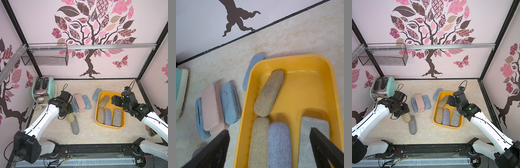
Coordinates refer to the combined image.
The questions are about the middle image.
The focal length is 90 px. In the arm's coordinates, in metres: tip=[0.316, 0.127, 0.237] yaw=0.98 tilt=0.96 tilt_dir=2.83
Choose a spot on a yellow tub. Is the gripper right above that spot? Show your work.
Yellow tub: pixel (305, 94)
Spot straight below the gripper: (297, 132)
Offset right in the image ≈ 0.039 m
Offset up in the image ≈ 0.104 m
Image right, in the arm's axes = (cos(yaw), sin(yaw)) = (cos(0.98), sin(0.98)) = (0.557, 0.830)
Image up, in the arm's axes = (-sin(yaw), cos(yaw)) = (-0.830, 0.557)
Move = offset right · image right + offset up · image up = 0.039 · (0.557, 0.830) + 0.104 · (-0.830, 0.557) = (-0.065, 0.090) m
Goal = tip + move = (0.316, 0.127) + (-0.065, 0.090) = (0.251, 0.217) m
Distance to move = √((-0.065)² + 0.090²) = 0.111 m
Lined up (within 0.02 m)? 0.111 ≥ 0.02, so no
